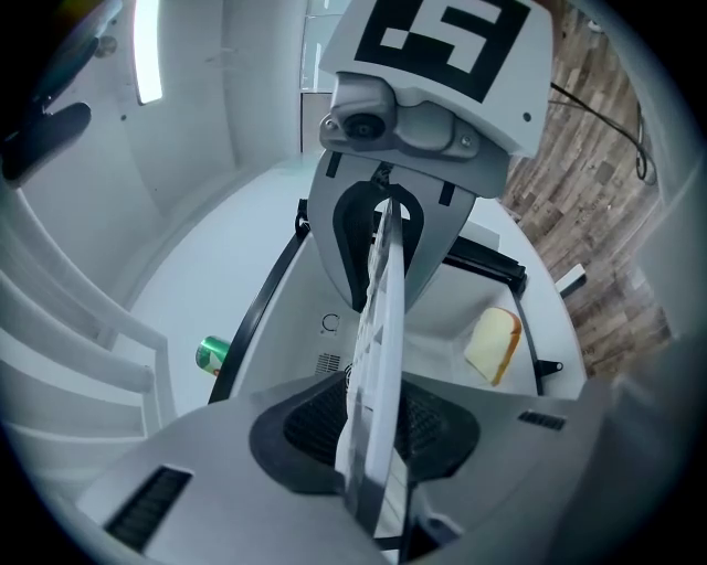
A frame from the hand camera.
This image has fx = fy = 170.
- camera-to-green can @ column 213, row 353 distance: 21.8 cm.
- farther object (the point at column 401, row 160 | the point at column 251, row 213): The point at column 251, row 213.
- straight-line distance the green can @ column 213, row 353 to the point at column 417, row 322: 43.8 cm.
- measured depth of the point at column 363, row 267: 12.0 cm.
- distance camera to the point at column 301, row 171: 184.2 cm.
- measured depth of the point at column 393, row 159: 7.2 cm.
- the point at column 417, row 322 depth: 40.8 cm.
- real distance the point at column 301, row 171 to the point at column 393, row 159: 234.0 cm.
